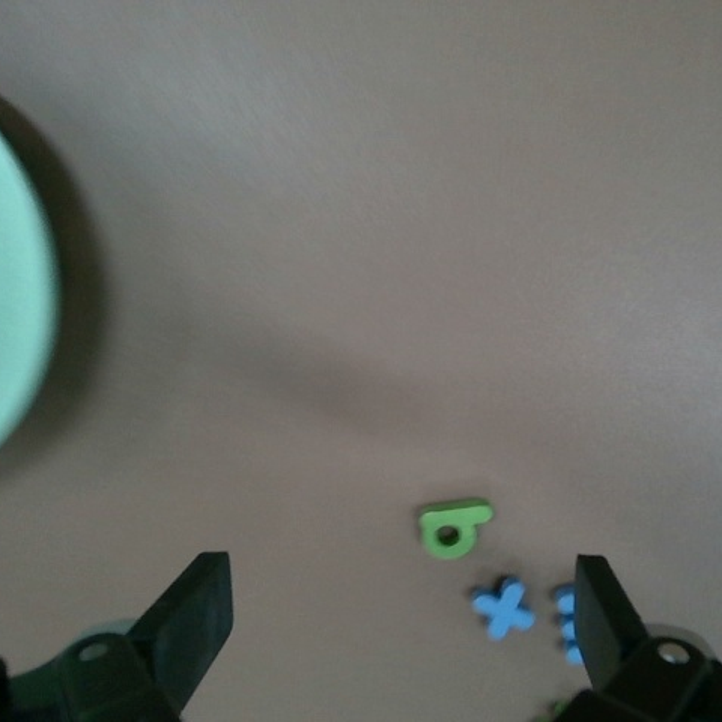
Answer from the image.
distance camera to the green plate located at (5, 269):
24.8 centimeters.
L/R offset from the fingertips to the green plate:
17.7 centimeters left.
the green plate vertical displacement from TCP boresight, wrist camera:
9.6 centimeters up.
